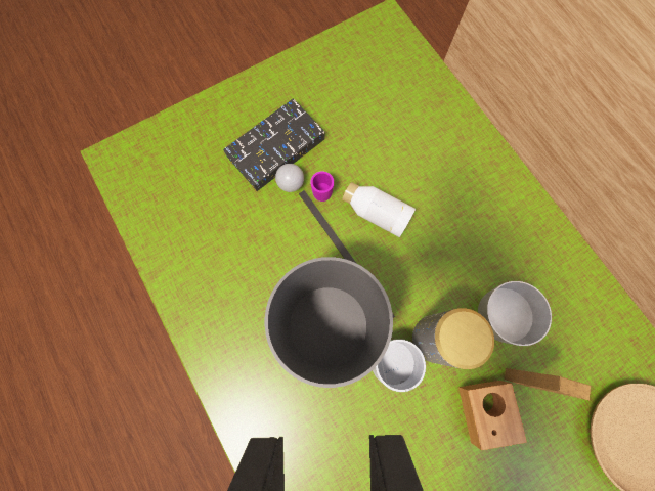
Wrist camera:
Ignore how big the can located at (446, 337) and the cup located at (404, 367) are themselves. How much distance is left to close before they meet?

5 millimetres

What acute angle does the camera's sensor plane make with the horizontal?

14 degrees

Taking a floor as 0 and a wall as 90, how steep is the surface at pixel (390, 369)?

0 degrees

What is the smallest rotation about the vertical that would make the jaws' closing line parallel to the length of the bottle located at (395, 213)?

31 degrees

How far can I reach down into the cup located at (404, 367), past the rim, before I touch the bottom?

52 millimetres

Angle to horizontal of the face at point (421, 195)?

0 degrees

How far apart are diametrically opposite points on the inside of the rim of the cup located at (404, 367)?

58 millimetres

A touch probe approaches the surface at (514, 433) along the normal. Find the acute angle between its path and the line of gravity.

0 degrees

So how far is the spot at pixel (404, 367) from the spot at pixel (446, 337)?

125 millimetres

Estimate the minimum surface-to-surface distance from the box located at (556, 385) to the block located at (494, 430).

6 millimetres

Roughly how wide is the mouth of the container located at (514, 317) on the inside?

82 millimetres

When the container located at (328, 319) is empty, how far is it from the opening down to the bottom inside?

166 millimetres

